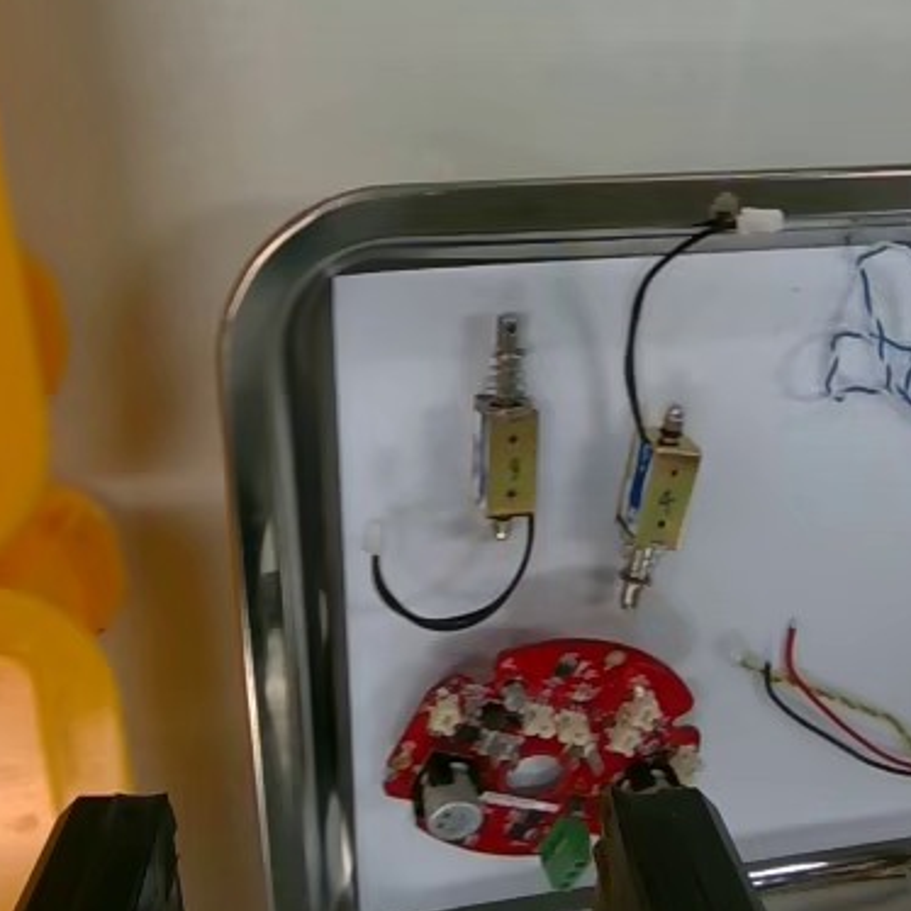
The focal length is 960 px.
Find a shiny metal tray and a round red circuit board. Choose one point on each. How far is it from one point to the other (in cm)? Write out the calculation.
Shiny metal tray: pixel (274, 342), depth ≈ 21.2 cm
Round red circuit board: pixel (502, 761), depth ≈ 28.1 cm
Difference across the image ≈ 13.5 cm
Depth difference = 28.1 - 21.2 = 6.9 cm
Straight-line distance = sqrt(difference across the image^2 + depth difference^2) = sqrt(13.5^2 + 6.9^2) = 15.2 cm
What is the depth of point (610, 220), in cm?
21.5
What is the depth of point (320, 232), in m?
0.20
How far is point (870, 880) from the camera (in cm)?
32.1
